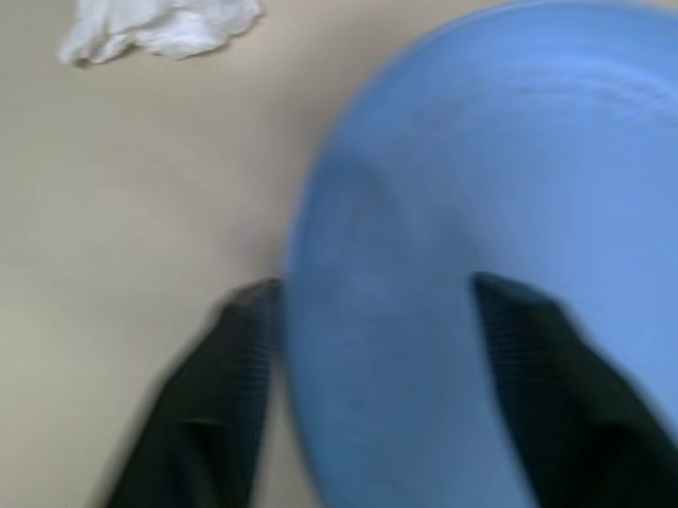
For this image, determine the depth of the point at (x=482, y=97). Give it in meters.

0.140

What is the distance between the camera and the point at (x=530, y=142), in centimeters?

14.2

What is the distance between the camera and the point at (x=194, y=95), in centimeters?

14.3

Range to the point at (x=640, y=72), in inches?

5.9

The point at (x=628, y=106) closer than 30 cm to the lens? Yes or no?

Yes.

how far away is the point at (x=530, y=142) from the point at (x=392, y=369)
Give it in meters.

0.090

